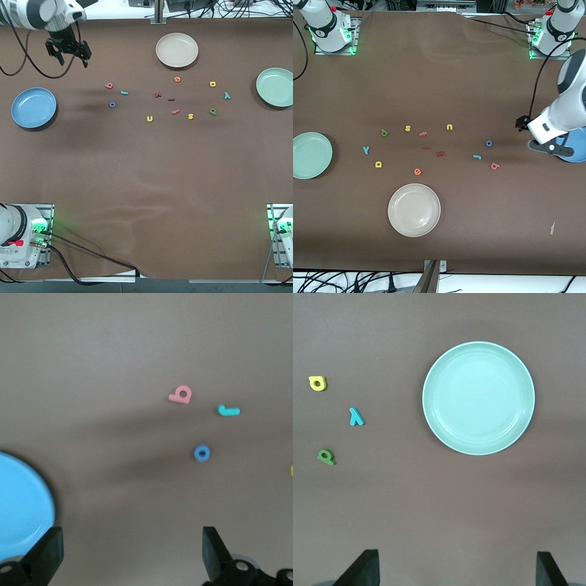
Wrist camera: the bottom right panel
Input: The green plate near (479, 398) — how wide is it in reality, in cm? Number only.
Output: 19.9
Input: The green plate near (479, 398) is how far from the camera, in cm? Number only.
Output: 49.0
